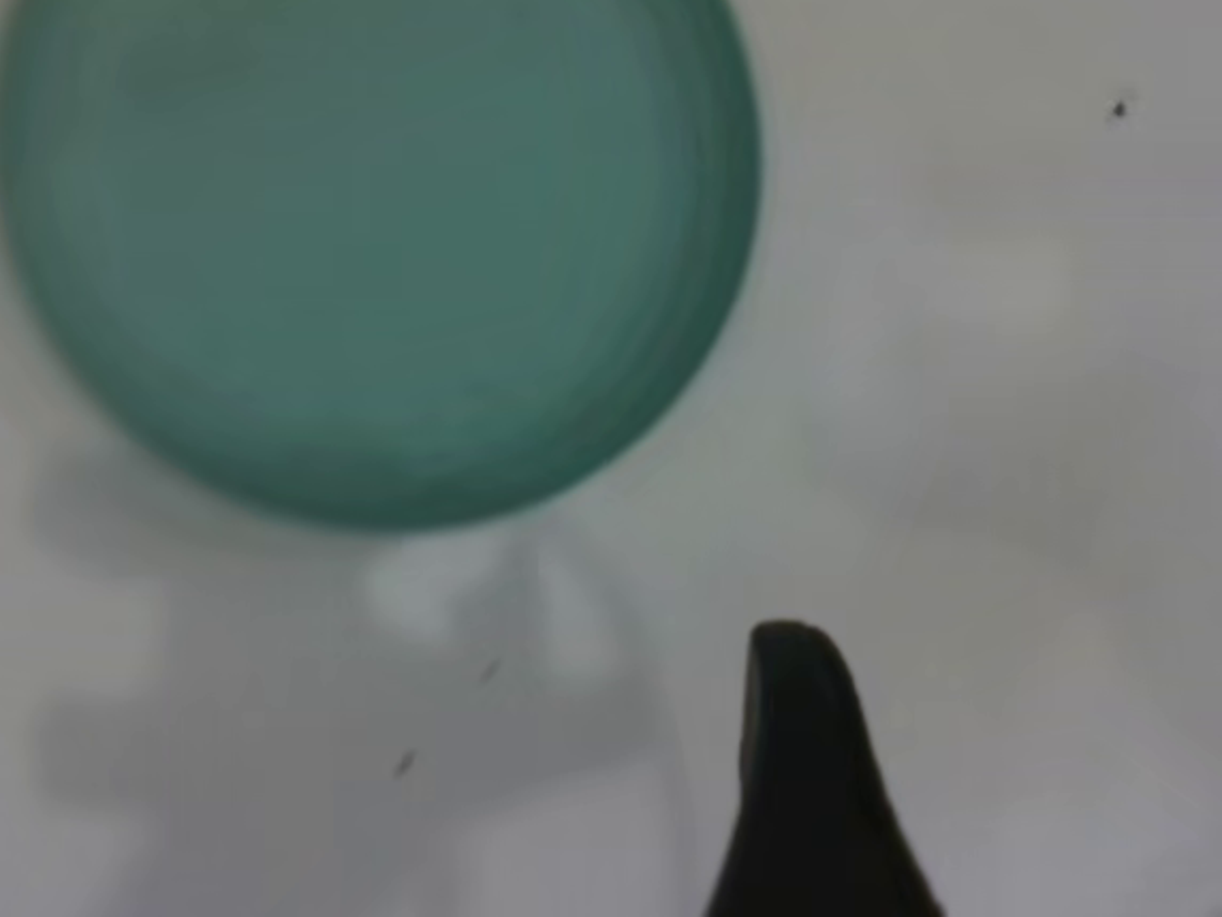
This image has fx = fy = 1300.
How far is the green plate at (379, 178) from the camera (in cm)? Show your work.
True size ≈ 20.1 cm
Edge pixels: (3, 209), (755, 209)
Size in the image = 755 - 3 = 752 px
Distance from the camera = focal length × true size / size in the image = 1300 × 20.1 / 752 = 34.7 cm
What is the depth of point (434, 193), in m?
0.362
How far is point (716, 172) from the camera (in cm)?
37.3
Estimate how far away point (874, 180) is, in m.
0.391
